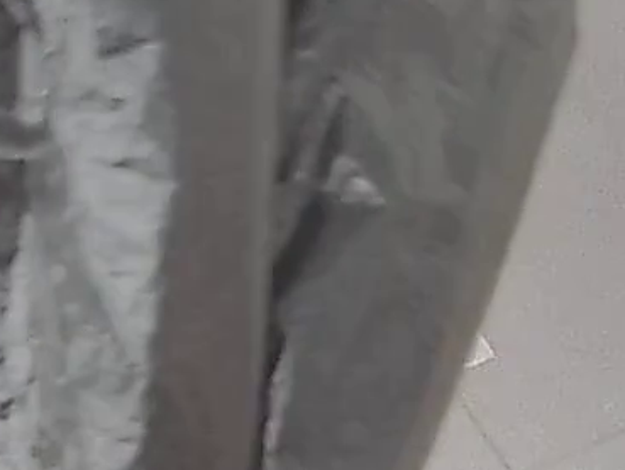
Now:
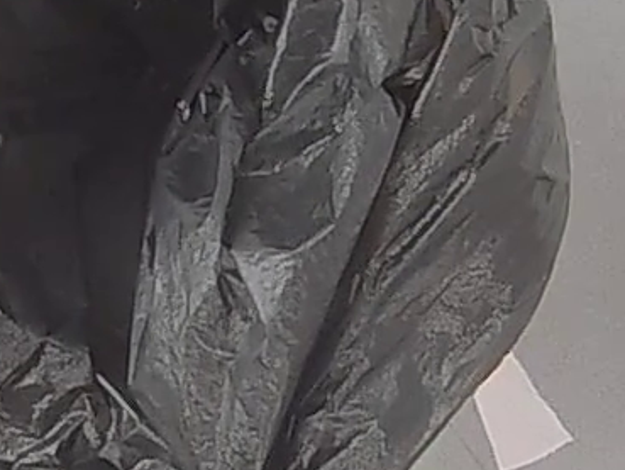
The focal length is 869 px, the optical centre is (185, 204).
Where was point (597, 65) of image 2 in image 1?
out of view
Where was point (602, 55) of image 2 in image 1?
out of view
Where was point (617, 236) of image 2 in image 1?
out of view
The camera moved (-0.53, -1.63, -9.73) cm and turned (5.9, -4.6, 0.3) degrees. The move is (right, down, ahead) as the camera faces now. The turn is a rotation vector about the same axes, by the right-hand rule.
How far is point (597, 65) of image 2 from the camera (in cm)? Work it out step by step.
Match in image 1: out of view, so can't triangulate
Depth: about 39.2 cm
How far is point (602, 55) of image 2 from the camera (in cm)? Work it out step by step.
Match in image 1: out of view, so can't triangulate
Depth: about 39.0 cm
